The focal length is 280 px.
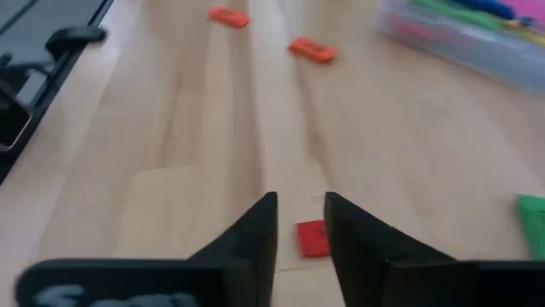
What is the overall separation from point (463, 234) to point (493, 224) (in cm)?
2.2

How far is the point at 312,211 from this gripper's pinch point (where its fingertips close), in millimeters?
69

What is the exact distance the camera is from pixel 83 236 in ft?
0.549

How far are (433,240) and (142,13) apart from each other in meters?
0.395

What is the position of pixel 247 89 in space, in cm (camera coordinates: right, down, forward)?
(-2.4, -5.9, 25.0)

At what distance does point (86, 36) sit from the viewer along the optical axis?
0.986 ft

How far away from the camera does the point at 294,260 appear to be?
0.512 feet

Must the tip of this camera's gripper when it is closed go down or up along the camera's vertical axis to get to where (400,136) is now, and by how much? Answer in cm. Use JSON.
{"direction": "up", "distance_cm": 3.3}

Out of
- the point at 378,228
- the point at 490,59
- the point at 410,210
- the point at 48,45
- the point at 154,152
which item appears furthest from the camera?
the point at 48,45

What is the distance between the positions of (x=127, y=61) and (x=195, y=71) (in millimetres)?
76

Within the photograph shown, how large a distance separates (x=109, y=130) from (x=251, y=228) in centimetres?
20.0

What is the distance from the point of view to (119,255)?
16.0 centimetres

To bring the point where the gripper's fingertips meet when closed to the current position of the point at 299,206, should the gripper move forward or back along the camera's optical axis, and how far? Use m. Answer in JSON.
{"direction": "forward", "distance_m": 0.068}

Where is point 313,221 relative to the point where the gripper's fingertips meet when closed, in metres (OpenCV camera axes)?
(0.014, 0.021, 0.057)

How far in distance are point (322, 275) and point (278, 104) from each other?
0.462 feet

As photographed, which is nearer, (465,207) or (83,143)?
(465,207)

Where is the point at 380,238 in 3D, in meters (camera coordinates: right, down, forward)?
(0.026, 0.020, 0.067)

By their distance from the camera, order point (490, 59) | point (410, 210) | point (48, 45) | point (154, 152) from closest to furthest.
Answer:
1. point (410, 210)
2. point (154, 152)
3. point (490, 59)
4. point (48, 45)

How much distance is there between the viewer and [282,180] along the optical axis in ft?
0.622

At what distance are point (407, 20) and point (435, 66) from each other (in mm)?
54

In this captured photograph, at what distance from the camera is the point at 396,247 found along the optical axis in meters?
0.063

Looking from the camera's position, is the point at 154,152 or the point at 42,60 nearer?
the point at 154,152

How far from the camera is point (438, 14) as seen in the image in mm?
263

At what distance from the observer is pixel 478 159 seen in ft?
0.646

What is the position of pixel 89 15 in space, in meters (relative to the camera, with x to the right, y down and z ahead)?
(-0.235, -0.177, 0.348)

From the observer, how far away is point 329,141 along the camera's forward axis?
8.29 inches

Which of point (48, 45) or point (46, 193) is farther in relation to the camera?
point (48, 45)
